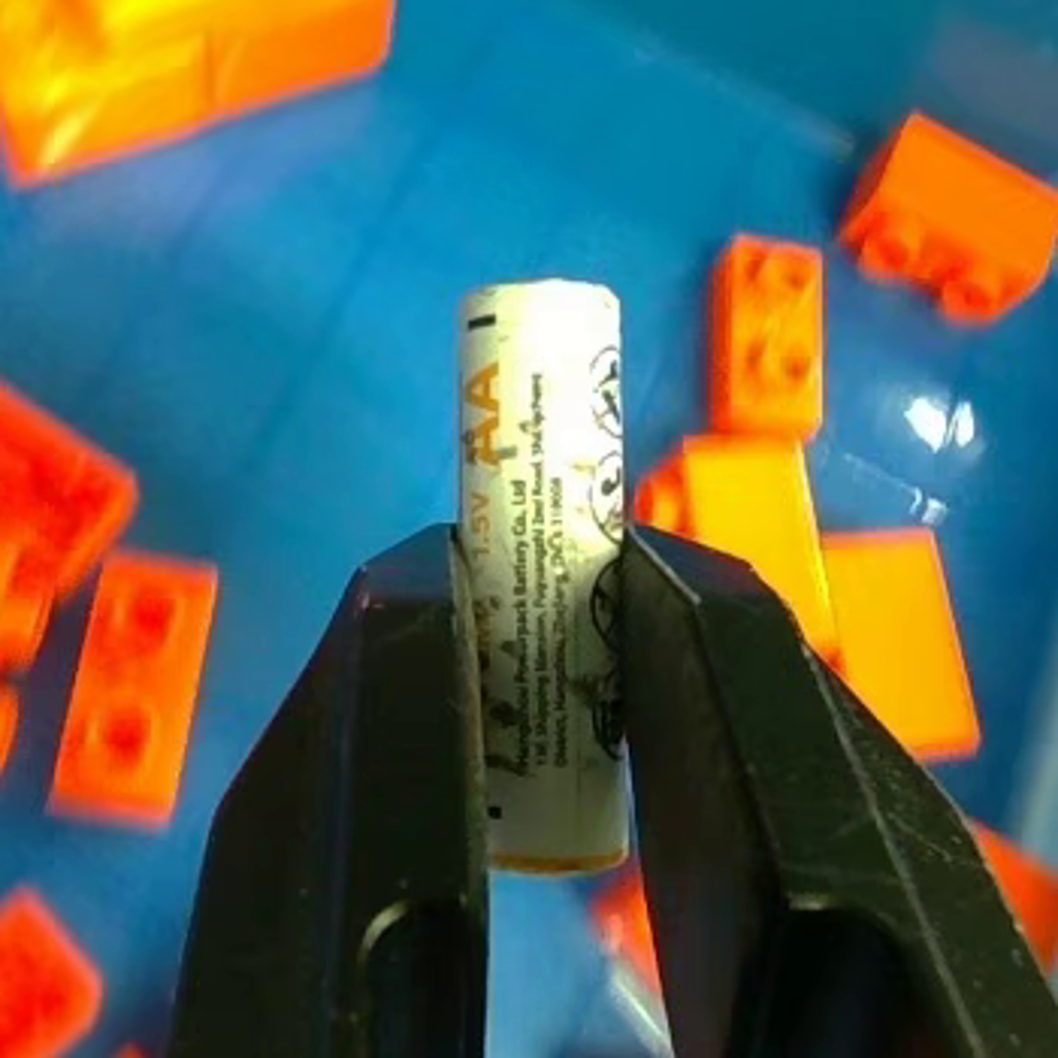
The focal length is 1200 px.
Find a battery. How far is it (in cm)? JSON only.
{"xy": [539, 533], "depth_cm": 9.7}
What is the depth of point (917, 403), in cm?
19.7
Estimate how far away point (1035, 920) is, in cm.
16.0
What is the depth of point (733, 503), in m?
0.177
